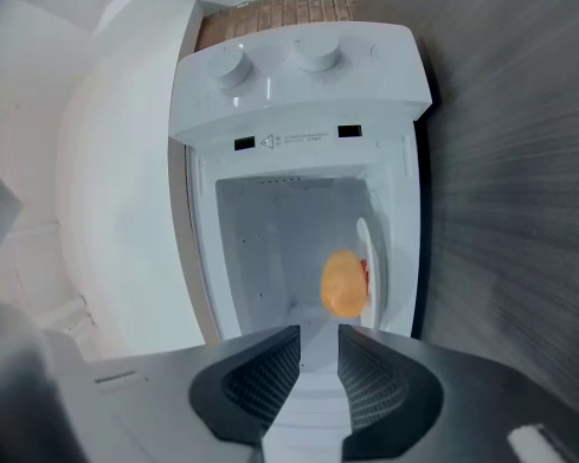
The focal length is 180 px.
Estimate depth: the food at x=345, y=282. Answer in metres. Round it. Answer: 0.20
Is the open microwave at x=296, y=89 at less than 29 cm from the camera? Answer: yes
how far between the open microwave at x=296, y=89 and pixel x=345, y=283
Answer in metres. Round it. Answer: 0.20
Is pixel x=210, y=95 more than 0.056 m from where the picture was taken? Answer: yes
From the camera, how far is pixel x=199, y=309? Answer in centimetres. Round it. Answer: 19
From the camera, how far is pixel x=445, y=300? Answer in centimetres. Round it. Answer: 12
